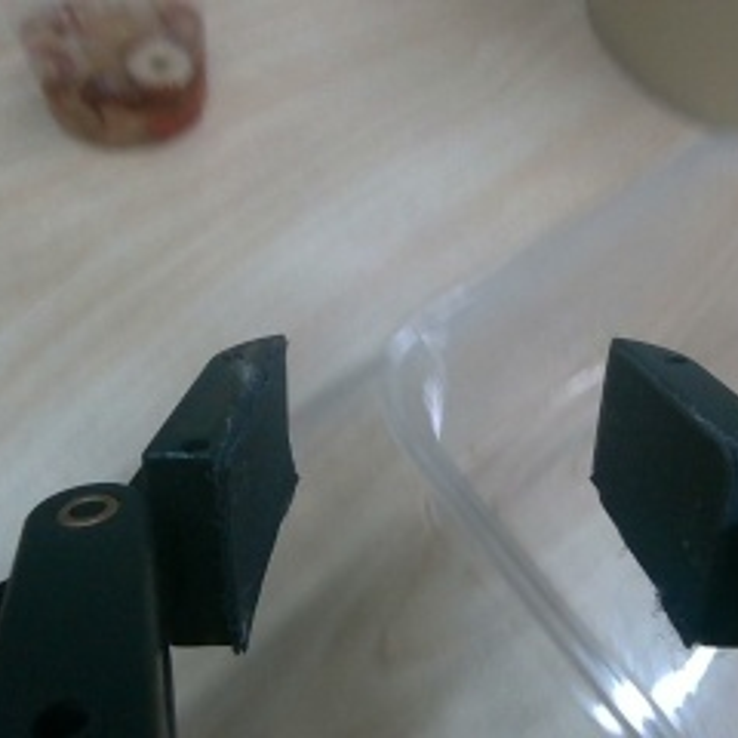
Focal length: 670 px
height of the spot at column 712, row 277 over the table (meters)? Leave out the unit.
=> 0.000
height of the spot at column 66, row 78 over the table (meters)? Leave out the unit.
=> 0.022
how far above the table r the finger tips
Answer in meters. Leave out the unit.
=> 0.059
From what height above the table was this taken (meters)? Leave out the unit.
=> 0.162
